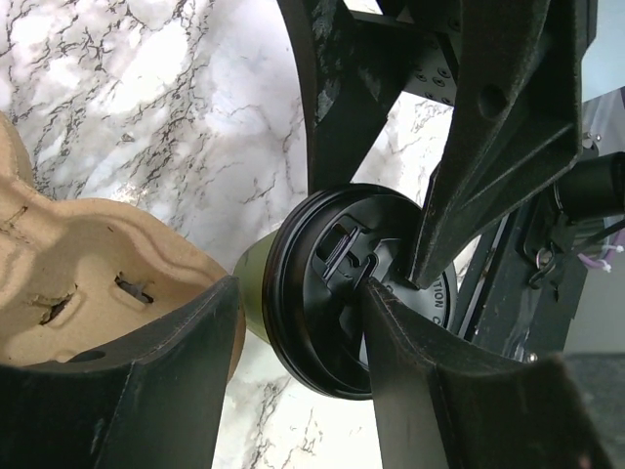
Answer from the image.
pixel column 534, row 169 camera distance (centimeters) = 14.8
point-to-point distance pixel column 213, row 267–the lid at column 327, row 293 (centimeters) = 6.0
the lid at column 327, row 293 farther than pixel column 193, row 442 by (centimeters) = 4.6
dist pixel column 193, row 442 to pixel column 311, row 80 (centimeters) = 13.8
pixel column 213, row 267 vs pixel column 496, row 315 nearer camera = pixel column 213, row 267
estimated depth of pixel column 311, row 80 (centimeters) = 16.1
